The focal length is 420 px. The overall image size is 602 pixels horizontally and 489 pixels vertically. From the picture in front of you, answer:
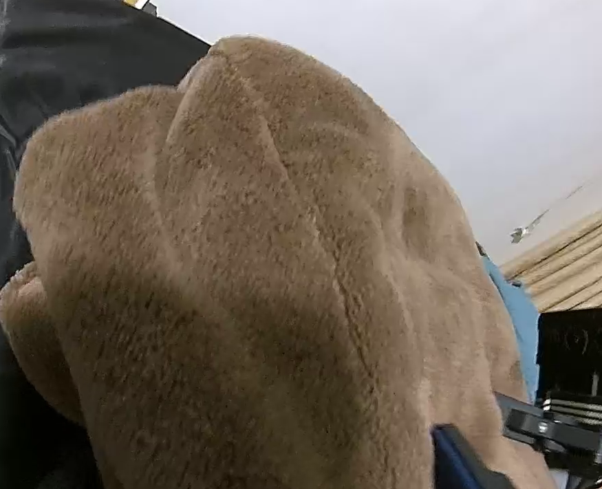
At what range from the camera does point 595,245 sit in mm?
1220

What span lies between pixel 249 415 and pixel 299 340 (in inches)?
0.60

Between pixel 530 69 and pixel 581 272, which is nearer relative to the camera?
pixel 530 69

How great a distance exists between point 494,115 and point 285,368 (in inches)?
49.31

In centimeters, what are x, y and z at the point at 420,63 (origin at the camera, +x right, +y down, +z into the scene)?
(30.6, -47.2, 99.1)

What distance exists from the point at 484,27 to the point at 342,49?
0.377 metres

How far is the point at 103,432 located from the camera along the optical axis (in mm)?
61

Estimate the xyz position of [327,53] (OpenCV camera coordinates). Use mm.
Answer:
(69, -468, 963)

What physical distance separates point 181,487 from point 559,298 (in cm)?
152.3

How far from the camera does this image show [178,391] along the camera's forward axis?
63 mm

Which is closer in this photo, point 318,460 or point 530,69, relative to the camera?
point 318,460

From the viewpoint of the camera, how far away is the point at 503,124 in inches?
44.47

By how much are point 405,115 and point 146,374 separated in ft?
3.792

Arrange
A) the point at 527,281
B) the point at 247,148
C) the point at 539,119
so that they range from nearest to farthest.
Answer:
the point at 247,148 < the point at 539,119 < the point at 527,281

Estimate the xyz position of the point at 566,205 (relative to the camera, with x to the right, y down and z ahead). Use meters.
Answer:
(0.995, -0.182, 1.370)

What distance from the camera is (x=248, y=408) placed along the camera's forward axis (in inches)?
2.54

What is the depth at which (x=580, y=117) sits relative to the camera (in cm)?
109.9

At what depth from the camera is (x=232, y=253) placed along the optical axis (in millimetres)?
75

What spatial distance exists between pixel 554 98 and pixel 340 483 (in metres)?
1.341

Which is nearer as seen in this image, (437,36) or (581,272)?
(437,36)

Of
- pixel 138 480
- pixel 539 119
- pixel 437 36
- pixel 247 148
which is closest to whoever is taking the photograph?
pixel 138 480

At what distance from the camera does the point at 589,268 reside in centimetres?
121.6

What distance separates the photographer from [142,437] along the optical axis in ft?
0.199
